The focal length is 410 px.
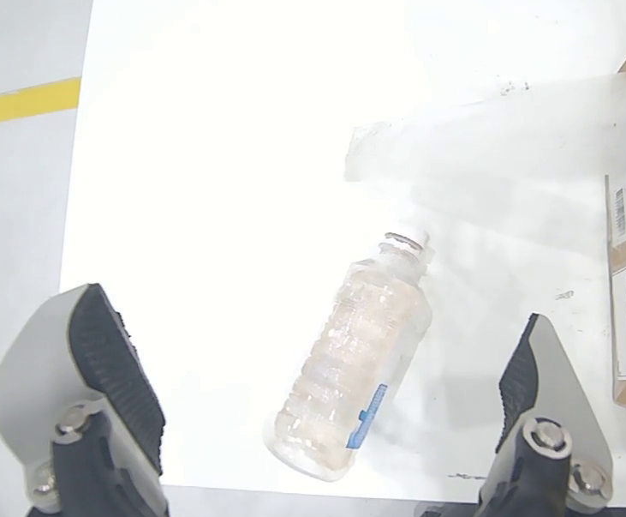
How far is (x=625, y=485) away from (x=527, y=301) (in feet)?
0.47

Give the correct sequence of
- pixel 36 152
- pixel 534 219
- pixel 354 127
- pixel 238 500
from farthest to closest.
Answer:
pixel 36 152, pixel 238 500, pixel 354 127, pixel 534 219

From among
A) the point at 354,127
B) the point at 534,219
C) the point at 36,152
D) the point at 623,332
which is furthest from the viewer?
the point at 36,152

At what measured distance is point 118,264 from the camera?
1.228 feet

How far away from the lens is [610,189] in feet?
0.98

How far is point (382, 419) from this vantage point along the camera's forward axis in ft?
0.99

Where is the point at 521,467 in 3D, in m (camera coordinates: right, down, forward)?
(0.040, 0.040, 0.074)

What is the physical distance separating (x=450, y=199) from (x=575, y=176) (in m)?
0.10

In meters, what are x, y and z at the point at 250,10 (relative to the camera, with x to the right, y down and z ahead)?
(-0.060, -0.235, 0.407)

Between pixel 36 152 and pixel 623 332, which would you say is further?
pixel 36 152

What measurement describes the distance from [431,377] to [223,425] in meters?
0.17

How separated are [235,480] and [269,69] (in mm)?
358

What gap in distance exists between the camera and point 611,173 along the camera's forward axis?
0.30 metres

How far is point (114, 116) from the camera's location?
16.19 inches

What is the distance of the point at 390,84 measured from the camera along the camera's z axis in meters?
0.36

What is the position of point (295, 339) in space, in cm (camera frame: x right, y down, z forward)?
(-1.4, 6.5, 32.7)

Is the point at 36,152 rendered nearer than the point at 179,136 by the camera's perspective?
No

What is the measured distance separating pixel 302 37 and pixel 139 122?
6.81 inches

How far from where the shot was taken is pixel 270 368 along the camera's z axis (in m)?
0.33

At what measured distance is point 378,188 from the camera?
0.34m

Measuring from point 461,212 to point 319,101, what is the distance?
0.16m

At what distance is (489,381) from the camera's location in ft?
0.96
